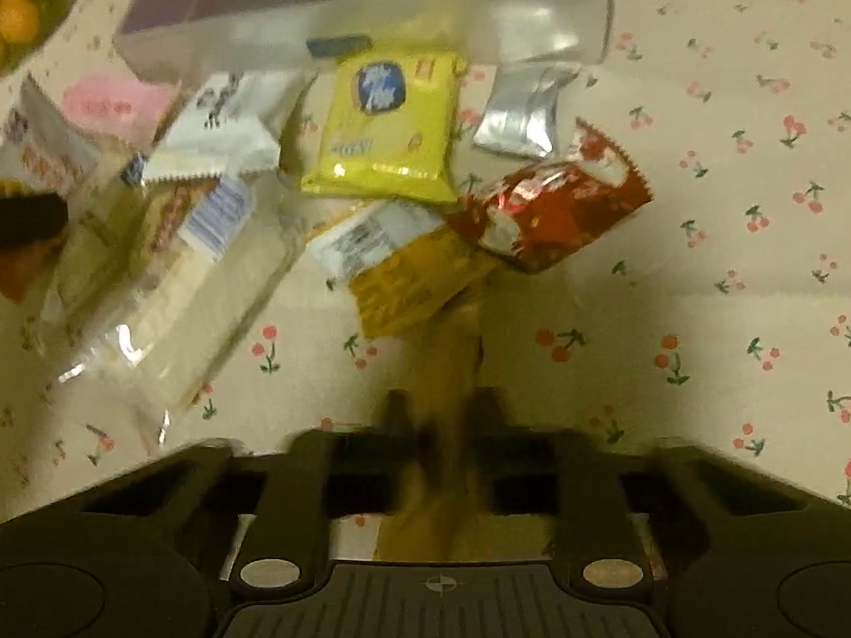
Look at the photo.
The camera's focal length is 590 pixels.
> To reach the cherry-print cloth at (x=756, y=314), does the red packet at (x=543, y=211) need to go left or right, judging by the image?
right
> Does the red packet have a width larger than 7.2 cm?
No.
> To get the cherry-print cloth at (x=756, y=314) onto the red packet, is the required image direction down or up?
up
